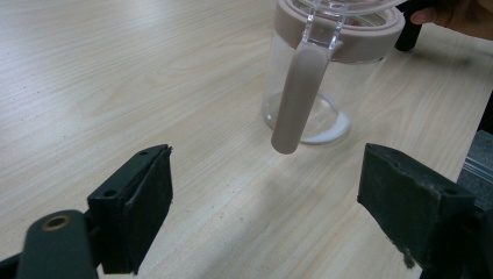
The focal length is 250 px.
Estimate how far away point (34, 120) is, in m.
0.195
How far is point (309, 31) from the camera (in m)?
0.127
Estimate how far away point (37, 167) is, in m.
0.168
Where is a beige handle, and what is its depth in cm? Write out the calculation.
Position in the image: (312, 56)
Opposite edges: (285, 86), (314, 99)
Size in pixels = √((314 - 285)² + (99 - 86)²) = 32 px
True size ≈ 1.7 cm
Distance = focal length × true size / size in pixels = 250 × 1.7 / 32 = 13.3 cm
